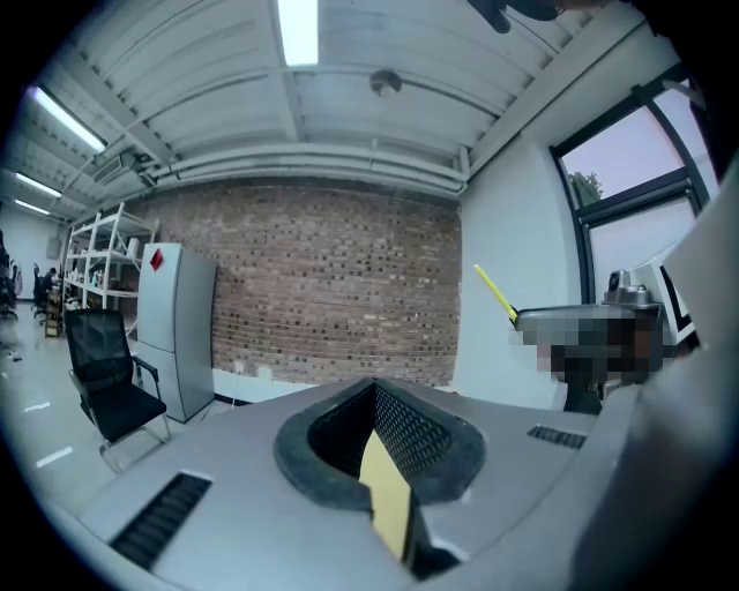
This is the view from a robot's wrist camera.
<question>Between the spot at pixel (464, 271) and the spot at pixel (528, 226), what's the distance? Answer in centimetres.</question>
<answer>84 centimeters</answer>
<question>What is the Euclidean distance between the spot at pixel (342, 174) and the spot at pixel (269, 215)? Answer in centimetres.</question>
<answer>86 centimeters</answer>
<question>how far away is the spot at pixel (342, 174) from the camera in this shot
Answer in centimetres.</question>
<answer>160 centimeters</answer>
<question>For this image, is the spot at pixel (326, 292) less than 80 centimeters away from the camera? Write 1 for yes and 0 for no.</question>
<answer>0</answer>
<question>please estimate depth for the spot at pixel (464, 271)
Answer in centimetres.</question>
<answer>177 centimeters</answer>
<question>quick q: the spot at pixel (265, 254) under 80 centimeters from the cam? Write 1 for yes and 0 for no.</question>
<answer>0</answer>
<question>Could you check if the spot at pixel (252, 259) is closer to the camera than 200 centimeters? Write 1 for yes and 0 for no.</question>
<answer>1</answer>
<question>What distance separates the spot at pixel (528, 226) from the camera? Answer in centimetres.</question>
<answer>98 centimeters</answer>
